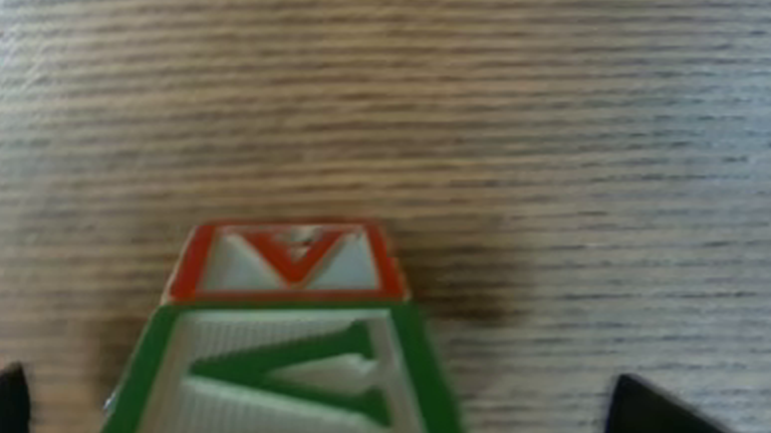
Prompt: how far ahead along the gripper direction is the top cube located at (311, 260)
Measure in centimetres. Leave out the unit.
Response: 0.6

